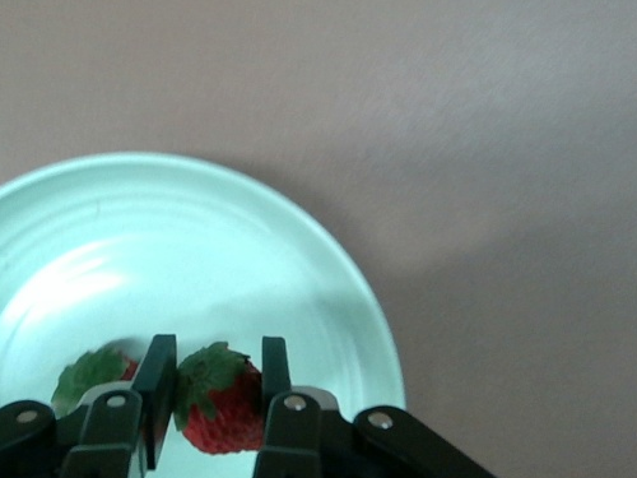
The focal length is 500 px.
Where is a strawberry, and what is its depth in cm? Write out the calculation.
Position in the image: (217, 411)
Edges: (219, 342), (219, 453)
Span in pixels = 453 - 342 = 111 px
Real span ≈ 3.2 cm
Distance from the camera = focal length · real span / span in pixels = 500 · 3.2 / 111 = 14.4 cm
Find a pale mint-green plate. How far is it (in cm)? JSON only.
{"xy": [98, 249], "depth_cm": 19.9}
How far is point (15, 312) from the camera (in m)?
0.198
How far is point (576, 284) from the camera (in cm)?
21.1
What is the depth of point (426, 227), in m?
0.209
